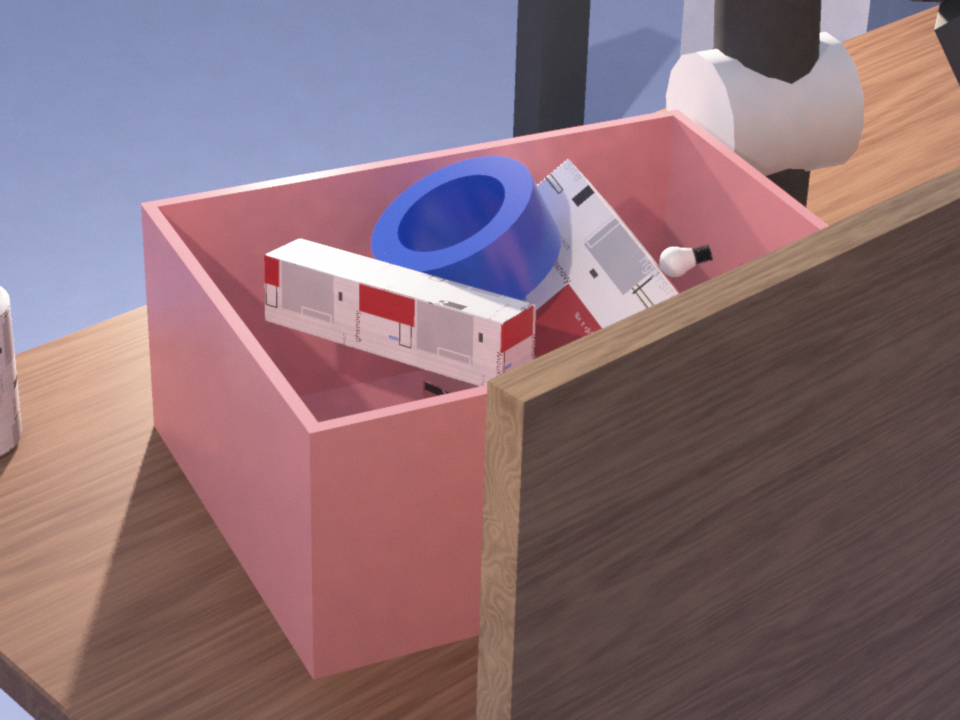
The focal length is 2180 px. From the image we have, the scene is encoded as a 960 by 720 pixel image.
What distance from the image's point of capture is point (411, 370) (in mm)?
1564

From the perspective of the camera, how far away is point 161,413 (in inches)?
58.05

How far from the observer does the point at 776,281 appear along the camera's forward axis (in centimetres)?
89.2

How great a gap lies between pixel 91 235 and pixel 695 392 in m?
2.33

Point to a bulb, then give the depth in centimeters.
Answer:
(683, 259), 144.7 centimeters

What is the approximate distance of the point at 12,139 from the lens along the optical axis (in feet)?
11.10

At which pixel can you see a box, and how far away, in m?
(397, 312), 1.339 m

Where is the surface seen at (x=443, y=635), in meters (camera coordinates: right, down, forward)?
(-0.022, 0.164, 1.297)

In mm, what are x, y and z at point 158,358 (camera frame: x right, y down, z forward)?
(-214, -1, 1452)

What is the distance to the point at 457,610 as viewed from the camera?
1292 millimetres

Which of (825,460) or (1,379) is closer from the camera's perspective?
(825,460)

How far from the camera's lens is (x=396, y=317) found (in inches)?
52.79

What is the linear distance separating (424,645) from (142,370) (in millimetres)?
377

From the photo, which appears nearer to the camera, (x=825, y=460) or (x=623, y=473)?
(x=623, y=473)

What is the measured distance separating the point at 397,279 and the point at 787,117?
365mm

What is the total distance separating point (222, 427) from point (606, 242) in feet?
0.91

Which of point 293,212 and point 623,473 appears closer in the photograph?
point 623,473

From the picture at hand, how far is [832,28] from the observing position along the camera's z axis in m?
2.91

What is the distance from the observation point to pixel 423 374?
1.56m
